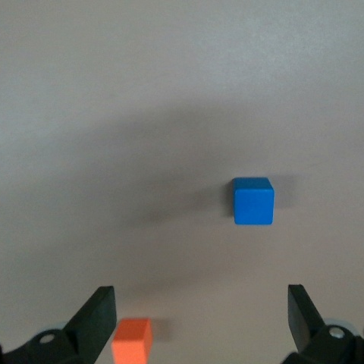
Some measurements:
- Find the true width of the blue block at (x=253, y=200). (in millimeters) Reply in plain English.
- In reality, the blue block at (x=253, y=200) is 52 mm wide.
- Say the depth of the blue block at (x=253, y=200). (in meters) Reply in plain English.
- Along the camera's viewing axis, the blue block at (x=253, y=200) is 0.372 m out.
